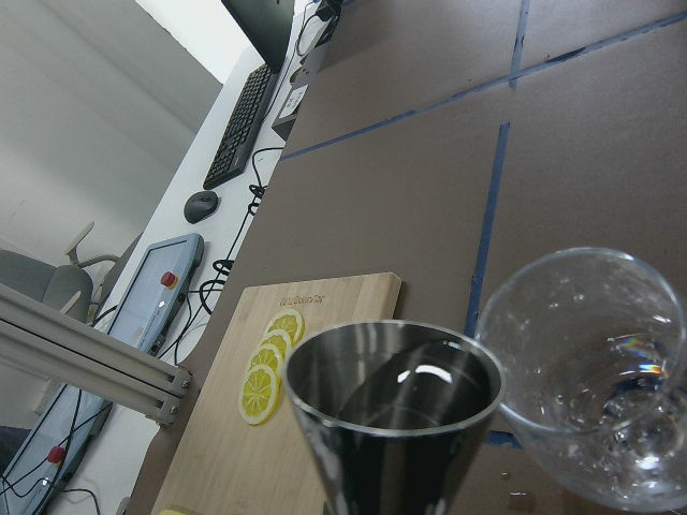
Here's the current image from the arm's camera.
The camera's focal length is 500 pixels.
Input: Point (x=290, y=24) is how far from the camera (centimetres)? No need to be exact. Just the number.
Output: 104
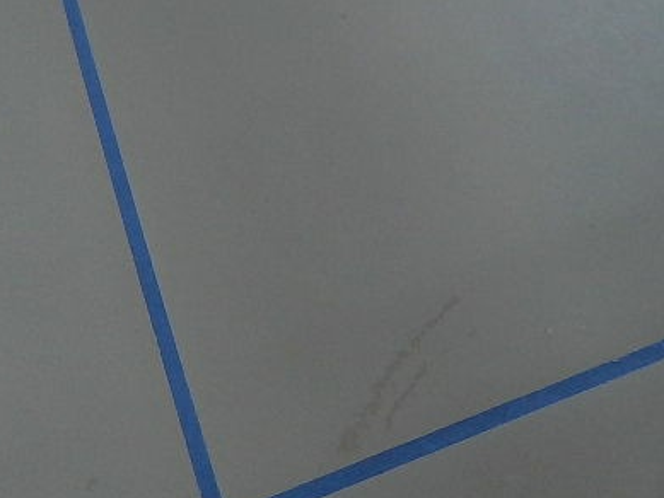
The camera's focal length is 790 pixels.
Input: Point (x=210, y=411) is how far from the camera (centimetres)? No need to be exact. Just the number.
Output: 45
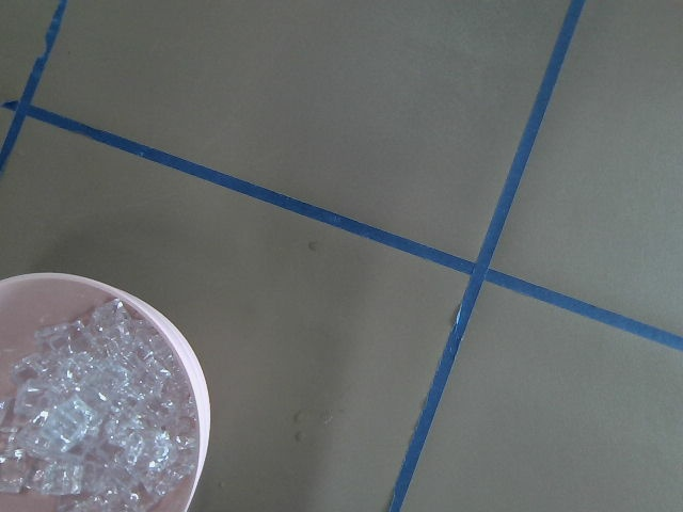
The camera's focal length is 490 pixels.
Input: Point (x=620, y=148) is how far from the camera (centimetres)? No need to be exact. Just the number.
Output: 38
